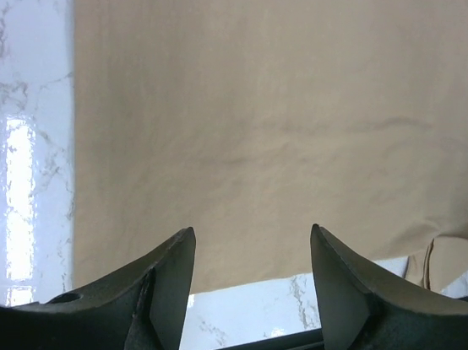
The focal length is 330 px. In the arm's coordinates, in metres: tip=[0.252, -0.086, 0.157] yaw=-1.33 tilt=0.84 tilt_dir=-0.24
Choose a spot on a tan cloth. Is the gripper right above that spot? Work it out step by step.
Tan cloth: pixel (245, 115)
Where the gripper would land: (173, 189)
Error right in the picture ≈ 0.067 m
Error up in the picture ≈ 0.064 m
Picture right, in the arm's axes = (cos(yaw), sin(yaw)) = (cos(-1.33), sin(-1.33)) = (0.238, -0.971)
Picture up, in the arm's axes = (-sin(yaw), cos(yaw)) = (0.971, 0.238)
Move = error right * picture right + error up * picture up = 0.067 * (0.238, -0.971) + 0.064 * (0.971, 0.238) = (0.078, -0.050) m
Goal = tip + move = (0.252, -0.086) + (0.078, -0.050) = (0.330, -0.136) m
Length of the move = sqrt(0.078^2 + (-0.050)^2) = 0.093 m
Lined up (within 0.02 m)? 0.093 >= 0.02, so no
